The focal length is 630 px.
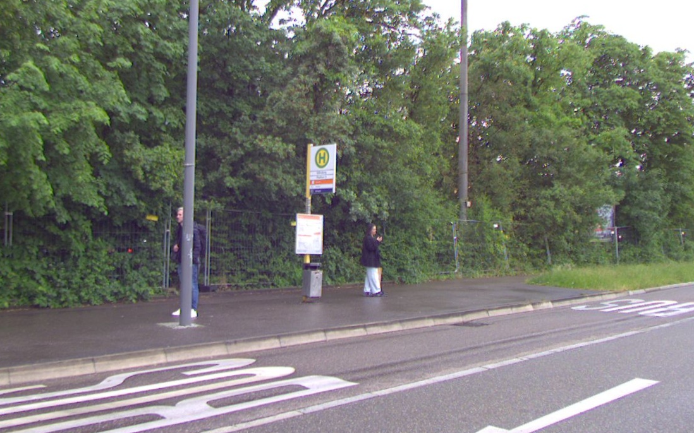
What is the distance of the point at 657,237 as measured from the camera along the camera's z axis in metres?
35.3

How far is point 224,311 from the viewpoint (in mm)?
11534

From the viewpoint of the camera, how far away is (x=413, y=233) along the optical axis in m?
20.5

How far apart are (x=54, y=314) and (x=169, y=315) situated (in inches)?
94.3

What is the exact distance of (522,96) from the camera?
31.9 metres

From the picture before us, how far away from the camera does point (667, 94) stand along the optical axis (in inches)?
1509

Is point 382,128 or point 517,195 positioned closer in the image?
point 382,128

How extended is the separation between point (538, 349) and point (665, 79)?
3239 centimetres

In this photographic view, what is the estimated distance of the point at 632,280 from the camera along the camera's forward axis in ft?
67.4

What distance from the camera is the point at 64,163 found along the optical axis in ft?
34.7

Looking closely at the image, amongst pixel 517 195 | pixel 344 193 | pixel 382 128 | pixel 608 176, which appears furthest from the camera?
pixel 608 176

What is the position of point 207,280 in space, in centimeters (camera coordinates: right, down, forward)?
(-341, 150, 1498)

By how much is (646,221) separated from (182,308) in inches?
1199

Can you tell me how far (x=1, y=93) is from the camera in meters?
8.95

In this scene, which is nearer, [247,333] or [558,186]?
[247,333]

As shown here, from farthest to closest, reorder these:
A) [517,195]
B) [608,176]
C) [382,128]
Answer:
[608,176]
[517,195]
[382,128]

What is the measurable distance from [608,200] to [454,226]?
9.80 m

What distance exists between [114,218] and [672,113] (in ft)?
108

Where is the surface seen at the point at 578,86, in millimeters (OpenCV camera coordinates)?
(11955, -6542, 34771)

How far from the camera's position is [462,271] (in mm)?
22272

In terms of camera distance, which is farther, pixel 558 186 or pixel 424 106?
pixel 558 186

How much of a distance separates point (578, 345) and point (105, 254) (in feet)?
29.5

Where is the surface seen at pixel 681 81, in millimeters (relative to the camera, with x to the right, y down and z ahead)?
(18463, -7258, 37736)
